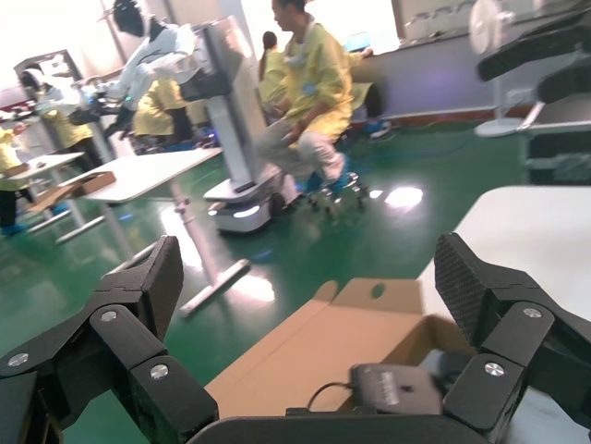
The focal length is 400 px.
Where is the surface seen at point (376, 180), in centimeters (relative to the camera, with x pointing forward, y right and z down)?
(249.6, 49.4, -25.3)

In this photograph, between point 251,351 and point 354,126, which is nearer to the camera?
point 251,351

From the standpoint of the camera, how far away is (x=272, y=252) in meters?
2.097

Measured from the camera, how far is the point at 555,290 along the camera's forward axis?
0.492 meters

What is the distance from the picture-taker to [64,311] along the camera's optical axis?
86.70 inches

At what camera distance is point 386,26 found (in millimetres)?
3107

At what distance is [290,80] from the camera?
2.161 metres

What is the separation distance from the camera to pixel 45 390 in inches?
3.58

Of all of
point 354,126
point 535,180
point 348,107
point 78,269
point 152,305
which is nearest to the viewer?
point 152,305

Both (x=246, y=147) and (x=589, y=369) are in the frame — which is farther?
(x=246, y=147)

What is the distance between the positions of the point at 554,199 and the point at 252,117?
5.929 ft

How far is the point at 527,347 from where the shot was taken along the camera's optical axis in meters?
0.093

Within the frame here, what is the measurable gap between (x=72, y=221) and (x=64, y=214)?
21.6 centimetres

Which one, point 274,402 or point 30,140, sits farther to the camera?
point 30,140

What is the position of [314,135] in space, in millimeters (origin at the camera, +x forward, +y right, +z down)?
(1953, 89, -417)

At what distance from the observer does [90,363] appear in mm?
99

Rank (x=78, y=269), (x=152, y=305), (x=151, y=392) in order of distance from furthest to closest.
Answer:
(x=78, y=269) > (x=152, y=305) > (x=151, y=392)

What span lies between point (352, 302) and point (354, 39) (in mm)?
3176

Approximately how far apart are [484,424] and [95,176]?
2.036 m

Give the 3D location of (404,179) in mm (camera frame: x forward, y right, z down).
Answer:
(2382, 639, -246)

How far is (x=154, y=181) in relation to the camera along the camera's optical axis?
165.7 cm

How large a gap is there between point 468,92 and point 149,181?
223.9 cm

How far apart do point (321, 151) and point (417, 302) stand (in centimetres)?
156.1
